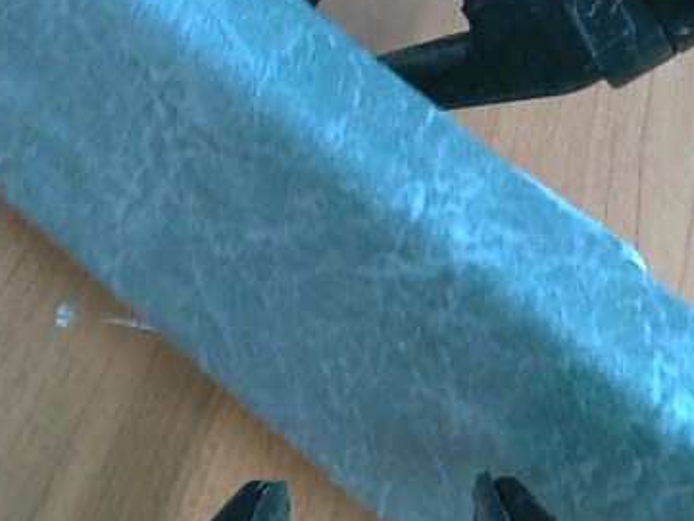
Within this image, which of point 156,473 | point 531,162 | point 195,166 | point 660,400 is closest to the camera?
point 660,400

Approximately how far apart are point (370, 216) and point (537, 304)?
21 millimetres

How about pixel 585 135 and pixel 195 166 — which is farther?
pixel 585 135

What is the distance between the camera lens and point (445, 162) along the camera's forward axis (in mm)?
85

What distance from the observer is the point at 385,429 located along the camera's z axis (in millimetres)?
111

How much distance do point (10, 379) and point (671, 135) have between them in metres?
0.18

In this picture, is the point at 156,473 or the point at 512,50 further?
the point at 156,473

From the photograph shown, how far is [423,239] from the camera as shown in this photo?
0.08 m

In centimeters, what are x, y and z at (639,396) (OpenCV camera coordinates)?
(3.0, 1.4, 7.7)

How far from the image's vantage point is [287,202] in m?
0.09

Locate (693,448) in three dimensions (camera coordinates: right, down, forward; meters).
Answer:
(0.036, 0.019, 0.076)

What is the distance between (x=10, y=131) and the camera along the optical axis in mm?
128

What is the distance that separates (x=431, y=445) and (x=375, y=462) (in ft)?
0.06

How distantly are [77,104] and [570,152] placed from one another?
132 millimetres

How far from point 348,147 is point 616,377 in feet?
0.12

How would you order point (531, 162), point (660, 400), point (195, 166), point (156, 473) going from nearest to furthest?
point (660, 400) → point (195, 166) → point (156, 473) → point (531, 162)

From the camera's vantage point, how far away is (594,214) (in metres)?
0.19

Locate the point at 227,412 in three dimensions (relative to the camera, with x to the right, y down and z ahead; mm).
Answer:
(-23, 30, 149)

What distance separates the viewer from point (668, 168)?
0.20 meters

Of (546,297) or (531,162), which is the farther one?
(531,162)

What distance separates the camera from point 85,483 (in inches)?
5.42

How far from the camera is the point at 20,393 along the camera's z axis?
0.14 m
